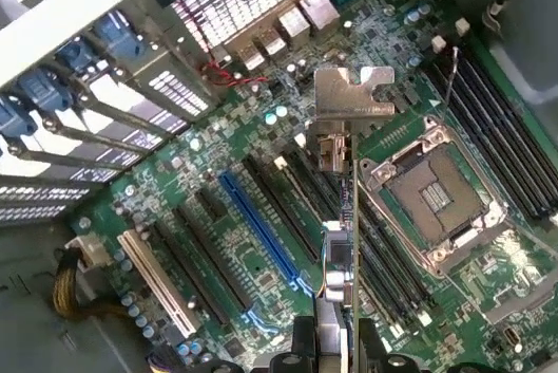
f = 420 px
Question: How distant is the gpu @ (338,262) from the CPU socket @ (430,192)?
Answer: about 17.0 cm

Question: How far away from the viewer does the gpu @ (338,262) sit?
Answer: about 14.7 cm

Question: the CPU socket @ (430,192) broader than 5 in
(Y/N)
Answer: N

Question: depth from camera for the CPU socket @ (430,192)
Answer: about 29.5 cm

